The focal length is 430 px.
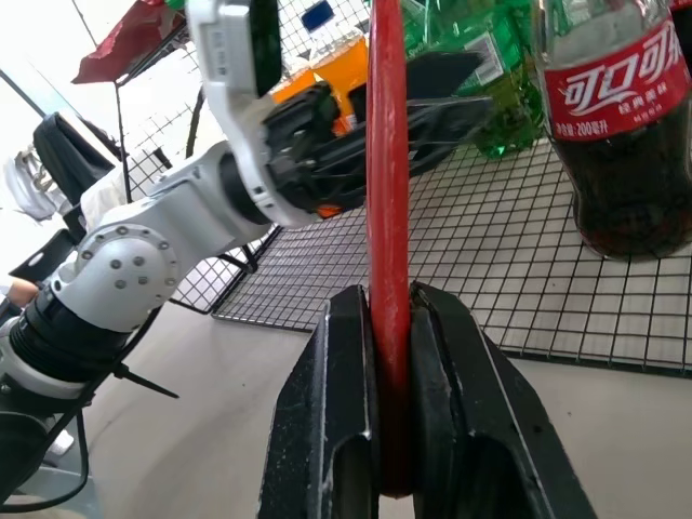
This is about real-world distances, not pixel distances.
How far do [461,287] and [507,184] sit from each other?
4.16 inches

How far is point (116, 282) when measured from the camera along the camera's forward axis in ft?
0.742

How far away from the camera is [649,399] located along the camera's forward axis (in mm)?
174

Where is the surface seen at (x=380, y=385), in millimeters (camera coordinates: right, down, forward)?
(6, 21, 70)

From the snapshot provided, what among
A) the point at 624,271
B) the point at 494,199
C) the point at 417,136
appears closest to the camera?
the point at 417,136

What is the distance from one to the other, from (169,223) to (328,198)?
0.297 feet

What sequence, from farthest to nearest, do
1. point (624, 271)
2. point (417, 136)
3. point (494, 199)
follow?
point (494, 199)
point (624, 271)
point (417, 136)

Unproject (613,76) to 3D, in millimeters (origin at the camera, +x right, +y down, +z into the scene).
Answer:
(107, -72, 168)

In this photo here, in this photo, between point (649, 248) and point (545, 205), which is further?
point (545, 205)

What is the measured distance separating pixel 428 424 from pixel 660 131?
7.32 inches

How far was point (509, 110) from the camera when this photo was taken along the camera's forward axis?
0.317 metres

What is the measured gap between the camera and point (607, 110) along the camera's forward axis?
17.6cm

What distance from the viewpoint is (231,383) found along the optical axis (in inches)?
13.92

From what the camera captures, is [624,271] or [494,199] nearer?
[624,271]

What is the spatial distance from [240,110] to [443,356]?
16.3cm

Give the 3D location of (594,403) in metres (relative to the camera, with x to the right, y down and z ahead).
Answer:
(0.110, 0.064, 0.184)

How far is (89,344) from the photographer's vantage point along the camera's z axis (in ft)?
0.782

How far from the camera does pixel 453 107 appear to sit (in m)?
0.151

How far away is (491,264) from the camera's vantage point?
0.279 metres

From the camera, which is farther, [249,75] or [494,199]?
[494,199]

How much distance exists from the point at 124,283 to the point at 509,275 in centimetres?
22.5

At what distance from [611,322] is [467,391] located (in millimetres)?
185

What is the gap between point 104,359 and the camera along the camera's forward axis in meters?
0.249
